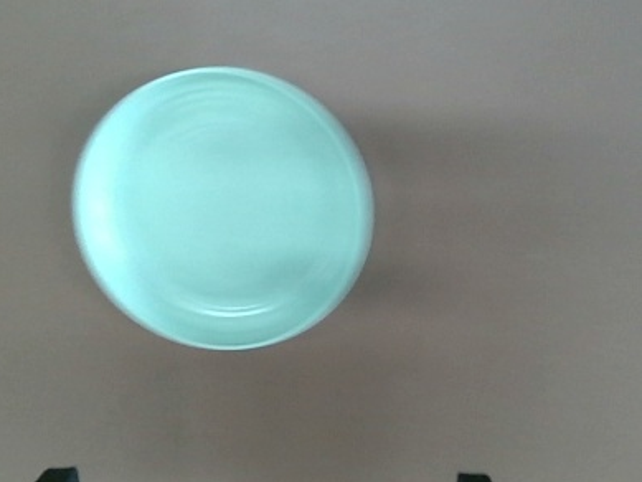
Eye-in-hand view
Euclidean the green plate at <223, 207>–the surface at <590, 7>: 27.5 centimetres
line length the surface at <444, 164> to the surface at <307, 400>: 21.1 centimetres
closer one (the surface at <590, 7>, the surface at <307, 400>): the surface at <590, 7>
